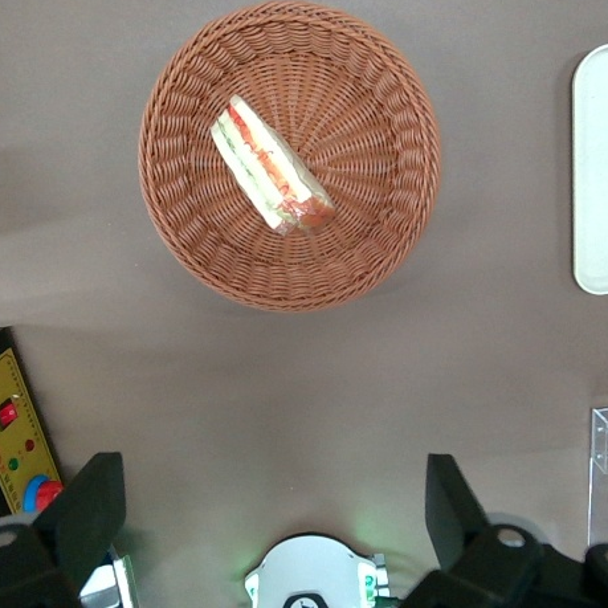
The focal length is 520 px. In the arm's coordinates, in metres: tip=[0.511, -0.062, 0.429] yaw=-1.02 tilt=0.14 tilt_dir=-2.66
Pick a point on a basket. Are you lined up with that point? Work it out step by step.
Basket: pixel (311, 68)
Spot straight below the gripper: (307, 229)
Gap right in the image ≈ 0.008 m
Gap up in the image ≈ 0.162 m
Image right, in the arm's axes = (cos(yaw), sin(yaw)) = (cos(-1.02), sin(-1.02)) = (0.523, -0.852)
Image up, in the arm's axes = (-sin(yaw), cos(yaw)) = (0.852, 0.523)
Move = gap right × image right + gap up × image up = 0.008 × (0.523, -0.852) + 0.162 × (0.852, 0.523) = (0.142, 0.078) m
Target = tip + move = (0.511, -0.062) + (0.142, 0.078) = (0.653, 0.016) m
Distance to move = √(0.142² + 0.078²) = 0.162 m
Lined up (within 0.02 m)? 0.162 ≥ 0.02, so no
